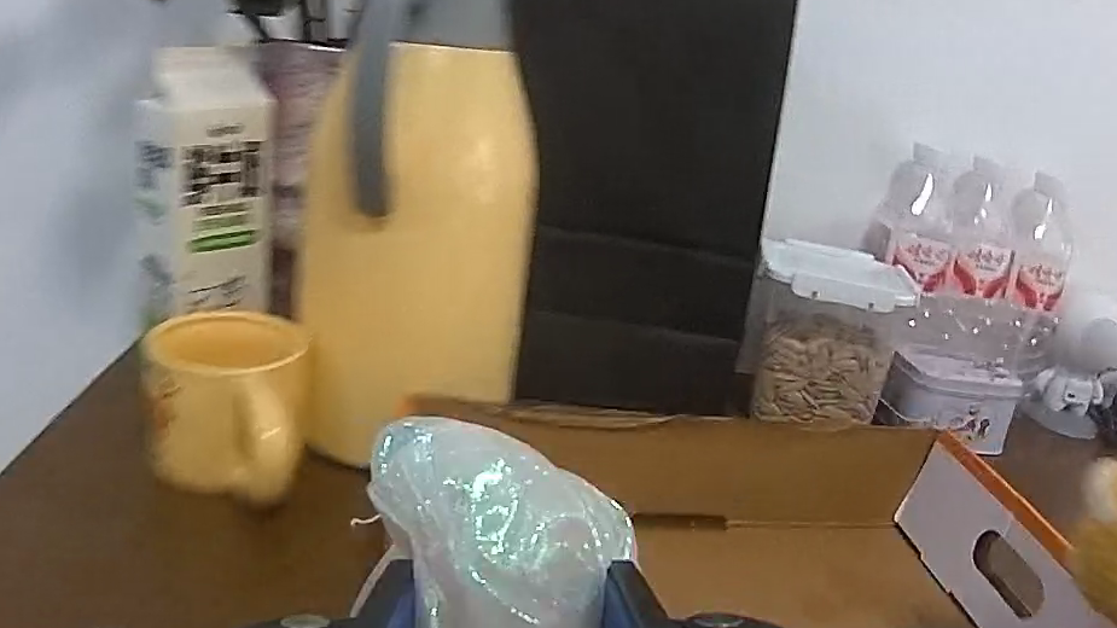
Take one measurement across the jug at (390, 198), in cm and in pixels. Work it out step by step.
Real span ≈ 13.3 cm
Edges: (306, 190), (533, 213)
Apparent span = √((533 - 306)² + (213 - 190)²) = 228 px
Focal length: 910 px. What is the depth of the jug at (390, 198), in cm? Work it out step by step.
Distance = focal length × real span / apparent span = 910 × 13.3 / 228 = 53.1 cm
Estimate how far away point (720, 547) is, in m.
0.496
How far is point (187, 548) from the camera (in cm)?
43.6
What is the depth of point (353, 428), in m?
0.527
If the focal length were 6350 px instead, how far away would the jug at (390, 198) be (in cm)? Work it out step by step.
Distance = focal length × real span / apparent span = 6350 × 13.3 / 228 = 370.4 cm
